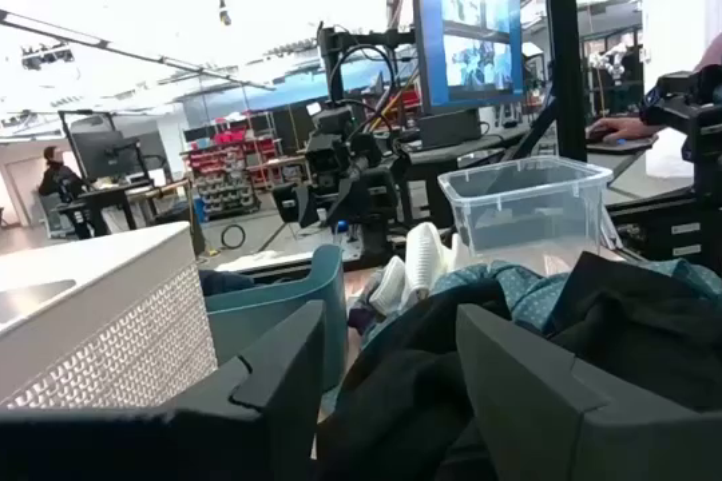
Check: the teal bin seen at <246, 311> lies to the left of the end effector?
Yes
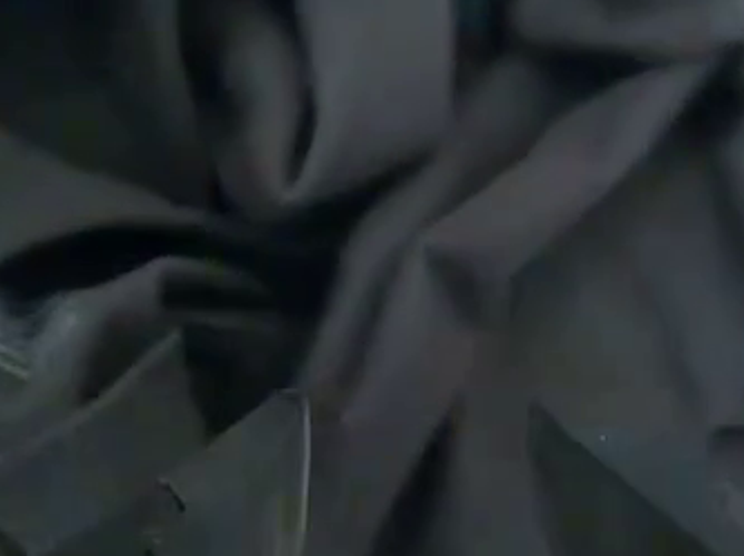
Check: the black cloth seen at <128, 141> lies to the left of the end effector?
Yes
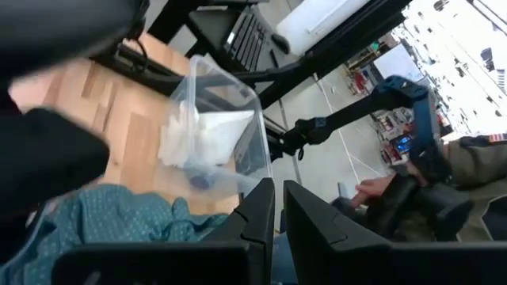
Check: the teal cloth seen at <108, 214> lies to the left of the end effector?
Yes
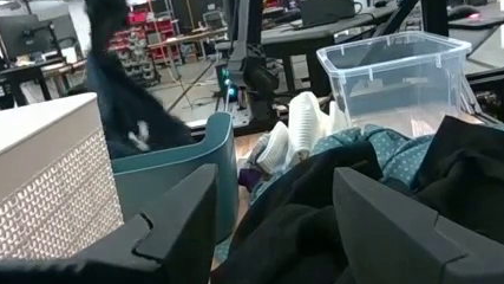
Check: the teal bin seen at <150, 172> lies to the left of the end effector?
Yes
